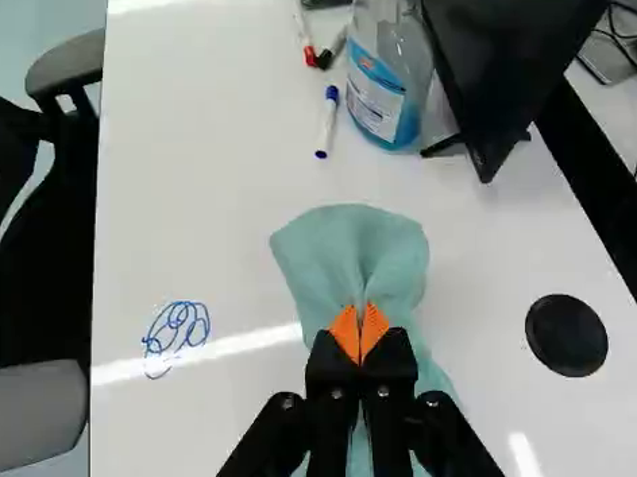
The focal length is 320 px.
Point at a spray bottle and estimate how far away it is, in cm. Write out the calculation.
Location: (392, 55)
Endpoints: (346, 39), (427, 39)
Apparent size = 427 - 346 = 81 px
Physical size ≈ 8.8 cm
Distance = focal length * physical size / apparent size = 320 * 8.8 / 81 = 34.8 cm
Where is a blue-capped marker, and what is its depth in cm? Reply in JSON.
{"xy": [328, 124], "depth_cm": 43.9}
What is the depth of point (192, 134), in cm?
44.5
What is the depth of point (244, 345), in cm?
34.5
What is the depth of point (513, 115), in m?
0.297
